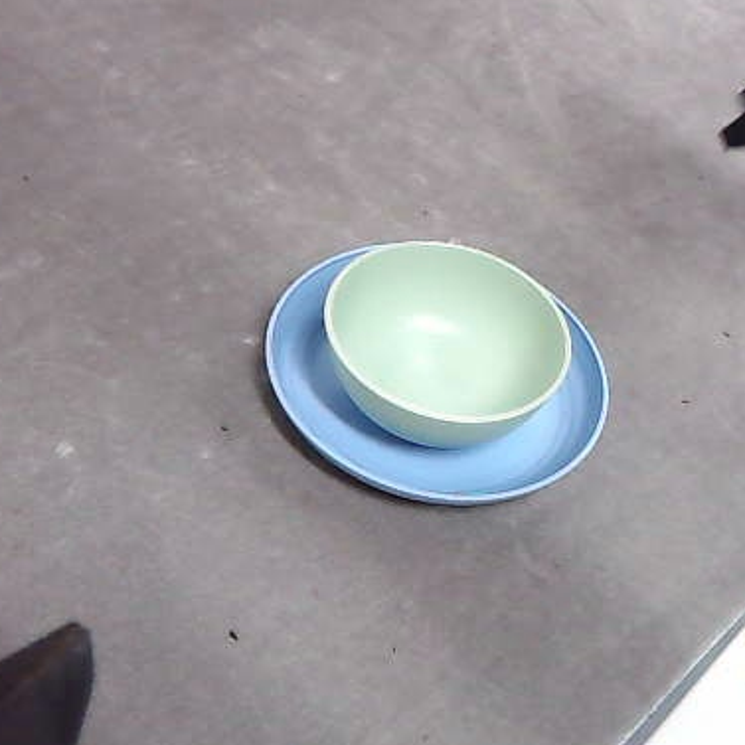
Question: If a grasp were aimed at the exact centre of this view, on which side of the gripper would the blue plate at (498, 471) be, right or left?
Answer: right

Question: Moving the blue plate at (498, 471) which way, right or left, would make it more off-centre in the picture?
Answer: right

